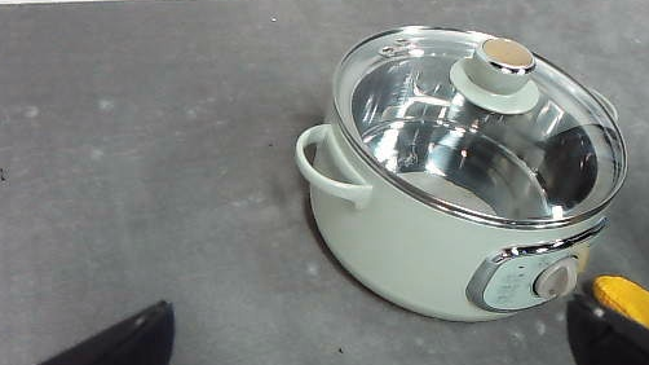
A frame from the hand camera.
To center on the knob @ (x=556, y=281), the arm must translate right.
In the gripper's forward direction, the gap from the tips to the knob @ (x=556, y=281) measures 26 cm.
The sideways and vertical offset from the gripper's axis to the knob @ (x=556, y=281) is 13 cm right and 13 cm down.
